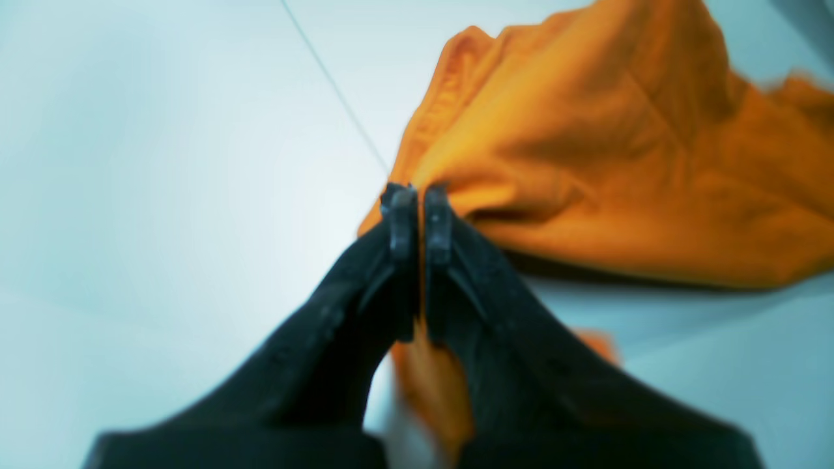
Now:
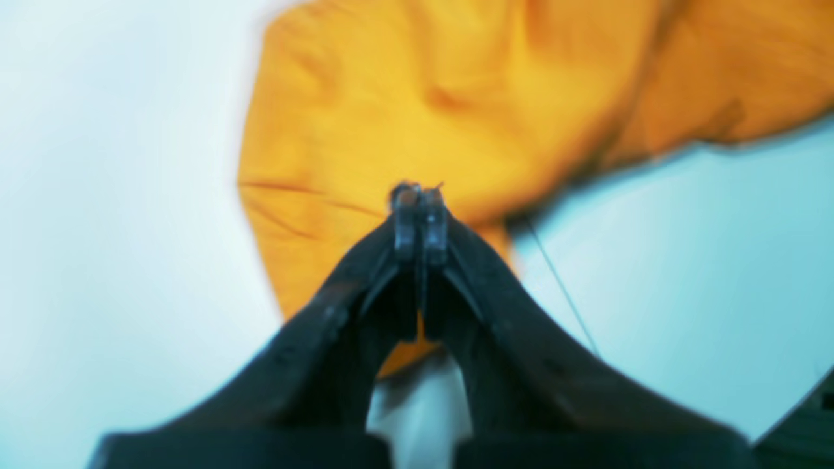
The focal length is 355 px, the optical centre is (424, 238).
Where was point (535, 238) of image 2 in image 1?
hidden
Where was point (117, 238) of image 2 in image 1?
out of view
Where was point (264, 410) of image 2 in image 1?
on the gripper
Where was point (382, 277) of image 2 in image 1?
on the gripper
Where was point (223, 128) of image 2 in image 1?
[178, 344]
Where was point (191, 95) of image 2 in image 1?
[143, 306]
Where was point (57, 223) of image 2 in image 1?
out of view
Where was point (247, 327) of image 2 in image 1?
out of view
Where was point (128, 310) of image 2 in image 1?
out of view
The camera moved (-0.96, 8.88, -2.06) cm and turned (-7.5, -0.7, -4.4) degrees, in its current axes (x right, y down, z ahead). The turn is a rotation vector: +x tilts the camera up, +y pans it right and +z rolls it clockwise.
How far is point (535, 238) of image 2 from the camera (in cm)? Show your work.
Match in image 1: hidden, so can't triangulate
Estimated depth ~ 21.4 cm
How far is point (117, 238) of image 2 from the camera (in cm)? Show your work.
Match in image 1: out of view, so can't triangulate
Estimated depth ~ 20.1 cm
